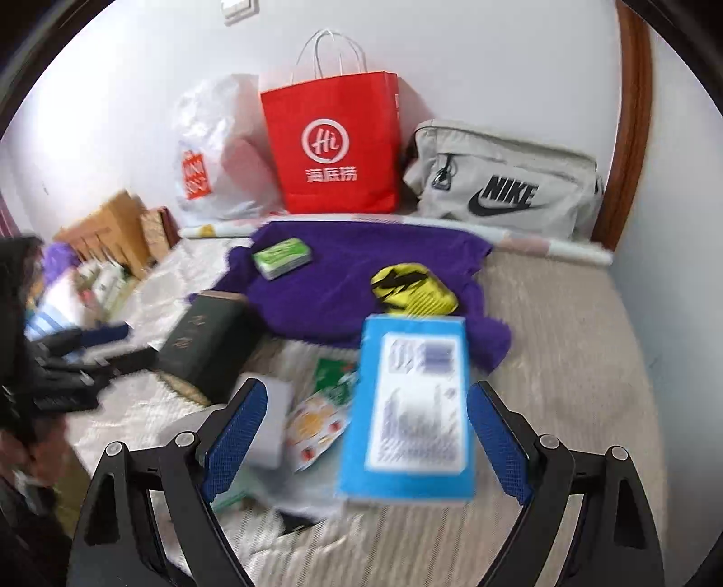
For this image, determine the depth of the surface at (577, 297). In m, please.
That's 0.325m.
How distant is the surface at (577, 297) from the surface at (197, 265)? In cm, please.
~65.5cm
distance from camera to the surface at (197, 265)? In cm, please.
46.1cm, roughly.
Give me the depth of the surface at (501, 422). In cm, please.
Close to 7.9cm.
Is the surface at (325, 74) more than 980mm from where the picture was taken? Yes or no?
no
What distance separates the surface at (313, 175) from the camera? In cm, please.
Looks like 46.7cm.
